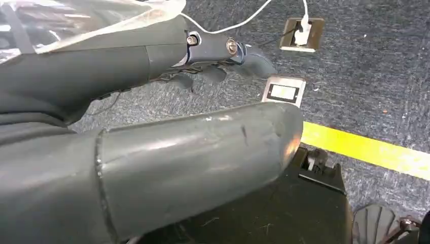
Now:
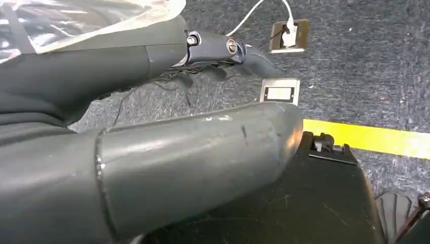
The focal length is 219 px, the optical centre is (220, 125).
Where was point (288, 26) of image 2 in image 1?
[302, 23]
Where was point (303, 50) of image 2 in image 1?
[314, 50]
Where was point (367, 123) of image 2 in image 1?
[366, 134]
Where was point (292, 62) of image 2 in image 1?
[300, 61]
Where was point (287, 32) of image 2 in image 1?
[300, 30]
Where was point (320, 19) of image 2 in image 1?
[336, 20]
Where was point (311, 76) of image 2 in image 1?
[318, 79]
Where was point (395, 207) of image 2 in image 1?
[378, 219]
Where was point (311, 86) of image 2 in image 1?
[316, 89]
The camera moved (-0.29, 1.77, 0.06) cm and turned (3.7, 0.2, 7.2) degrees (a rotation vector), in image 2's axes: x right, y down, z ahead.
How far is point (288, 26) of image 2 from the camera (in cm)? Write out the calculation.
Same point in image 1: (302, 23)
Lens distortion: small
Without the rotation = (302, 23) rotated by (-3.7, -0.2, -7.2) degrees = (287, 31)
Disparity in y = 31 - 26 = 5 px, too small to triangulate
Depth by eye ≈ 74.1 cm
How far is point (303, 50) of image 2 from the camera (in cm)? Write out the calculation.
Same point in image 1: (314, 50)
Lens distortion: small
Without the rotation = (314, 50) rotated by (-3.7, -0.2, -7.2) degrees = (302, 55)
Disparity in y = 55 - 50 = 5 px, too small to triangulate
Depth by eye ≈ 69.6 cm
